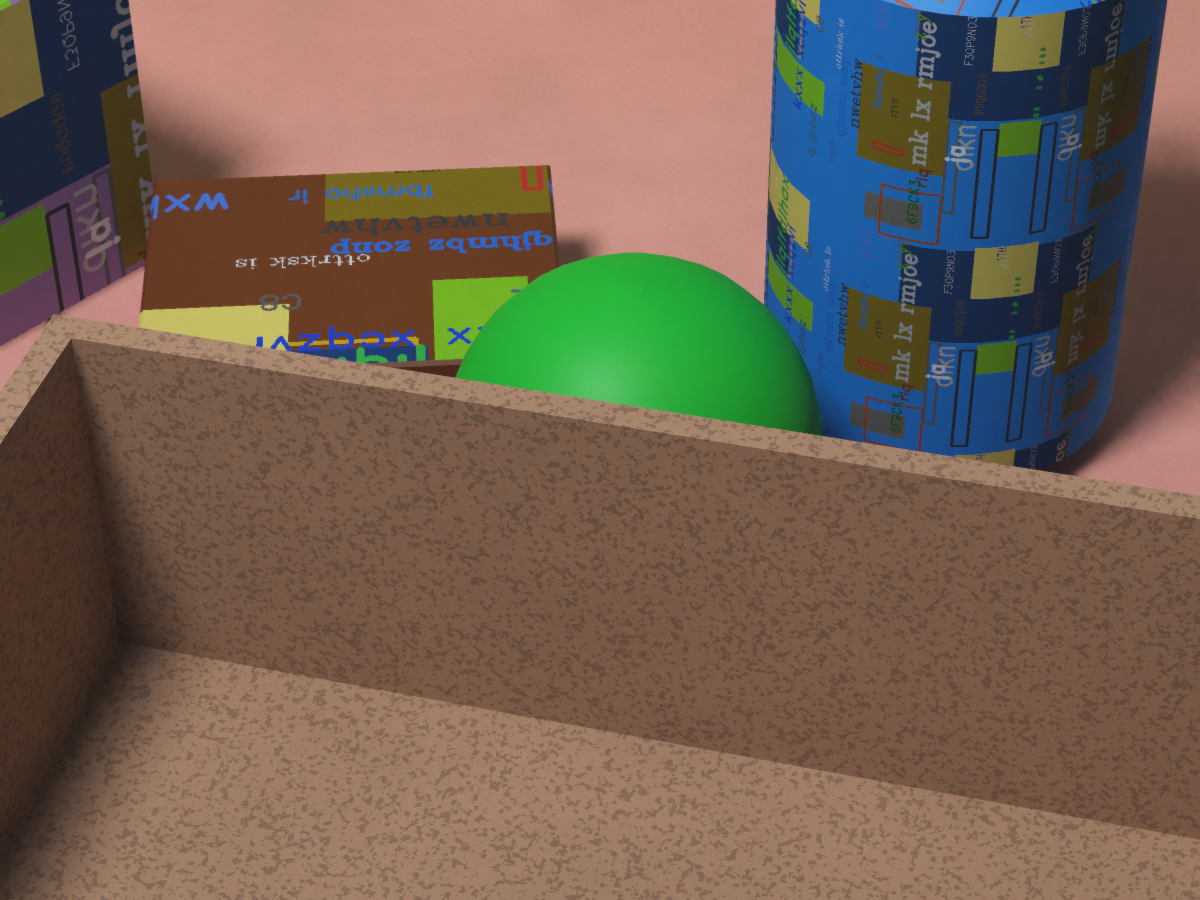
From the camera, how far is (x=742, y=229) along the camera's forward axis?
2.092ft

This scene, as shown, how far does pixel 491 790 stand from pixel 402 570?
1.66 inches

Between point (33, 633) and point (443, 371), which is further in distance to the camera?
point (443, 371)

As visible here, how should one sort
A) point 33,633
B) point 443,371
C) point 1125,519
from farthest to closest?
point 443,371 → point 33,633 → point 1125,519

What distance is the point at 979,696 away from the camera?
480 mm

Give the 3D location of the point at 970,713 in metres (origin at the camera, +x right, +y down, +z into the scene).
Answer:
(0.064, 0.045, 0.483)

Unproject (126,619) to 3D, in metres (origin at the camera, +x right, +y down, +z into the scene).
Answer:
(-0.089, 0.032, 0.523)

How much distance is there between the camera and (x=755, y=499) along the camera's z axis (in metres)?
0.465

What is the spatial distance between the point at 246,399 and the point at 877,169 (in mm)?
125

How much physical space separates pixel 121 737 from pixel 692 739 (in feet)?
0.340

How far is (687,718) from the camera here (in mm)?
501

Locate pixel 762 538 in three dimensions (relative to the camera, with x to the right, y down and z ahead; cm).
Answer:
(2.7, 1.5, 47.0)

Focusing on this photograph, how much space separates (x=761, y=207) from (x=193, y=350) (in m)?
0.201

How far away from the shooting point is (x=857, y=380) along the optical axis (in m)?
0.547

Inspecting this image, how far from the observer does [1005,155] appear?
0.507m

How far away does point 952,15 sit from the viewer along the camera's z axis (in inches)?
19.25

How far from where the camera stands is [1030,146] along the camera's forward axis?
1.661 ft

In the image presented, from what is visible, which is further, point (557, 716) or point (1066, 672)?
point (557, 716)

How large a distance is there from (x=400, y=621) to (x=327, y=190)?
0.430ft

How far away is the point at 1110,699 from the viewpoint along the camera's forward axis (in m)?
0.472

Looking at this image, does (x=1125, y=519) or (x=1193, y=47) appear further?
(x=1193, y=47)

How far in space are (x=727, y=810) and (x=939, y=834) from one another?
0.122 ft

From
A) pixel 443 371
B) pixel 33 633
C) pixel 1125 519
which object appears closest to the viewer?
pixel 1125 519
